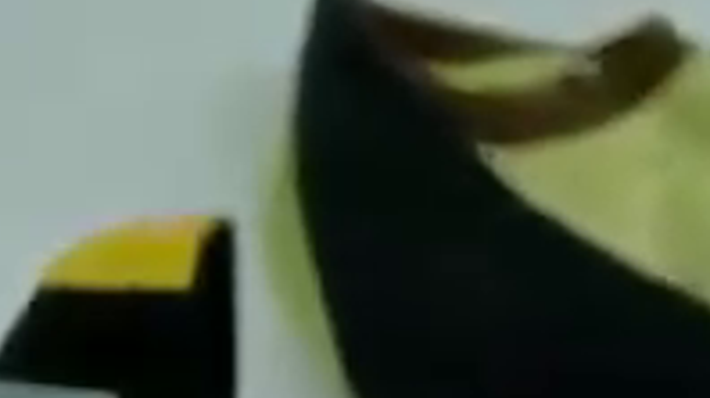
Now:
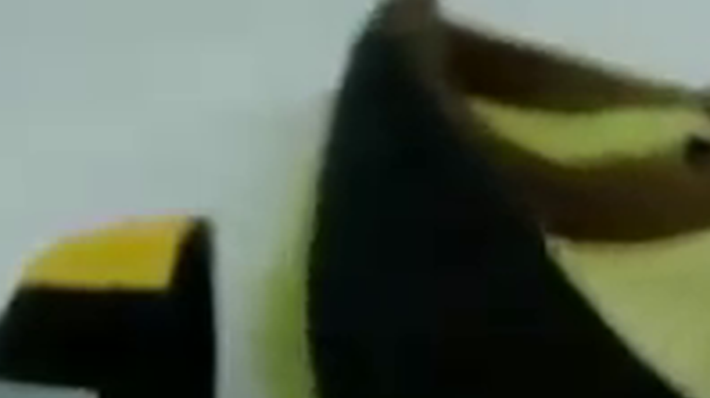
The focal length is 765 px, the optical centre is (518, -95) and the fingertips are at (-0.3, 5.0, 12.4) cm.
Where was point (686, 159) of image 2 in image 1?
[561, 87]
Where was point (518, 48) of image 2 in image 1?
[427, 21]
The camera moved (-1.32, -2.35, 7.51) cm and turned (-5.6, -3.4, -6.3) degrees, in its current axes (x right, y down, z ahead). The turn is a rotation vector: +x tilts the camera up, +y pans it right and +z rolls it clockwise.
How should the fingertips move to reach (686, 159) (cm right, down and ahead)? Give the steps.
Same point in image 1: (561, 87)
Lens distortion: large, but it has little effect on this depth
Corrected for the turn = (561, 87) rotated by (5.6, 3.4, 6.3) degrees = (590, 16)
Parallax in y = 16 - 159 = -143 px
Pixels from centre = 16 - (-95) = 111 px
Depth = (focal length * move down - pixels from centre * move ahead) / parallax = (765 * (-2.35) - 111 * 7.51) / (-143) = (-1797.75 - 833.61) / (-143) = -2631.36 / (-143) = 18.4 cm
Right of the camera: about 4.3 cm
Down from the camera: about 6.5 cm
Offset = (right, down, depth) - fingertips = (4.3, 6.5, 18.4) - (-0.3, 5.0, 12.4) = (4.6, 1.5, 6.0) cm
Would closing now pinch that exact spot? no
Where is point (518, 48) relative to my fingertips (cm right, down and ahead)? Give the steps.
Same point in image 1: (427, 21)
Lens distortion: small
Corrected for the turn = (427, 21) rotated by (5.6, 3.4, 6.3) degrees = (465, -63)
Parallax in y = -63 - 48 = -111 px
Pixels from centre = -63 - (-95) = 32 px
Depth = (focal length * move down - pixels from centre * move ahead) / parallax = (765 * (-2.35) - 32 * 7.51) / (-111) = (-1797.75 - 240.32) / (-111) = -2038.07 / (-111) = 18.4 cm
Right of the camera = (x - centre x) * depth / focal length = (518 - 518) * 18.4 / 765 = 0.0 cm
Down from the camera = (y - centre y) * depth / focal length = (48 - (-95)) * 18.4 / 765 = 3.4 cm
Offset = (right, down, depth) - fingertips = (0.0, 3.4, 18.4) - (-0.3, 5.0, 12.4) = (0.3, -1.6, 6.0) cm
Would closing now pinch that exact spot? no
